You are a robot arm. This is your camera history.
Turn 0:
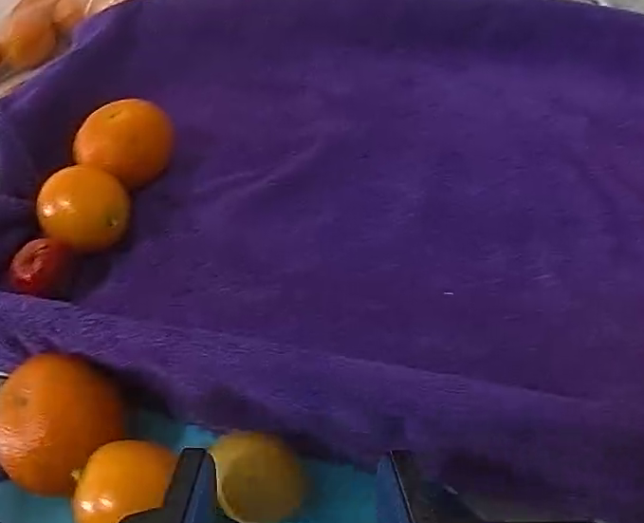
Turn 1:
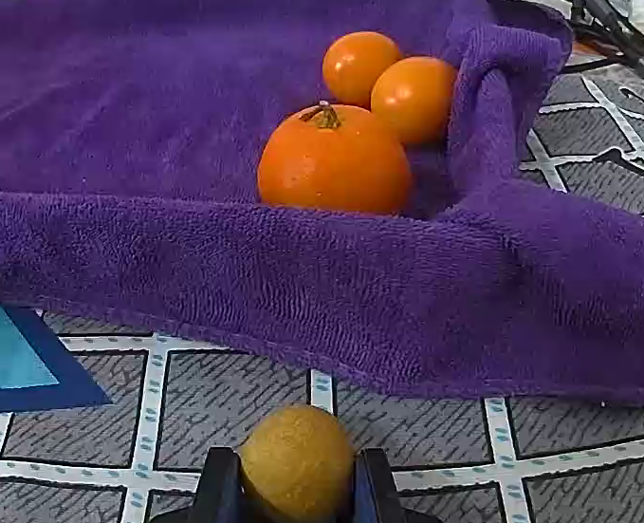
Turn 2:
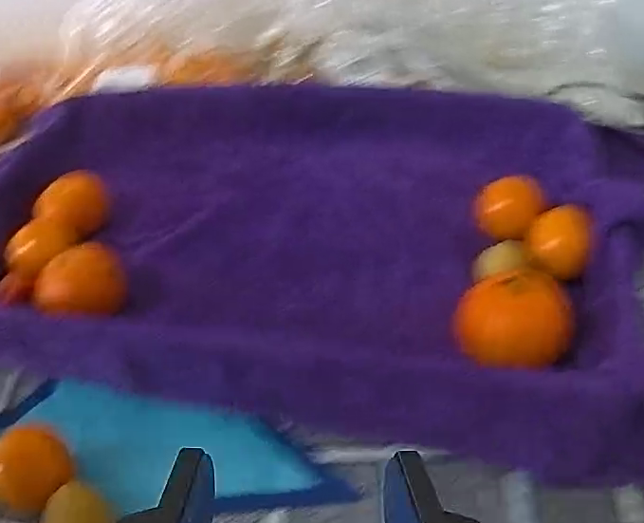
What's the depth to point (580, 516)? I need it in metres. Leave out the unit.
0.173
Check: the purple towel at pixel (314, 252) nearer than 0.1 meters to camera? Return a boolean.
False
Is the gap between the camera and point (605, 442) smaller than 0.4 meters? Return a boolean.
True
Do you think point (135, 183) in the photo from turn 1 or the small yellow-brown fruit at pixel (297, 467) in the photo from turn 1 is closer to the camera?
small yellow-brown fruit at pixel (297, 467) in the photo from turn 1
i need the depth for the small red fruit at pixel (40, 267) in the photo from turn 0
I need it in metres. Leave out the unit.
0.180
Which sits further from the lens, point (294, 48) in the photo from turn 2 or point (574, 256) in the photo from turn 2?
point (294, 48) in the photo from turn 2
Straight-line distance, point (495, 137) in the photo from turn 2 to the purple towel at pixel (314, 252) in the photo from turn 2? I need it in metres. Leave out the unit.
0.132
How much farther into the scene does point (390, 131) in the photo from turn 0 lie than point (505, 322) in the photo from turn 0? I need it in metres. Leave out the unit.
0.064
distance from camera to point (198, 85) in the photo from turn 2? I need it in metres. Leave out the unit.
0.359
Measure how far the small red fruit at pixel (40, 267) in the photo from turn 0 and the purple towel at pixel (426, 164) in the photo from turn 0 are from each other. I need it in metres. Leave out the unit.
0.140
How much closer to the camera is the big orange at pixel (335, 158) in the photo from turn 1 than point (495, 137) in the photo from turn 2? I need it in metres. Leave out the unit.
0.175
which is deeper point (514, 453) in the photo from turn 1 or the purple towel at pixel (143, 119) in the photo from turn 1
purple towel at pixel (143, 119) in the photo from turn 1
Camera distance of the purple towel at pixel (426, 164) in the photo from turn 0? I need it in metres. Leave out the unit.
0.211
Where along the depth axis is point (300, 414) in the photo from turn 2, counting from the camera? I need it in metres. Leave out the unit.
0.204
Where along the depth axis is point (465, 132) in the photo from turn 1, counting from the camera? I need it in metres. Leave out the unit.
0.179
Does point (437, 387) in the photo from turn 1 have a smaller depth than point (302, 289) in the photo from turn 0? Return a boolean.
True
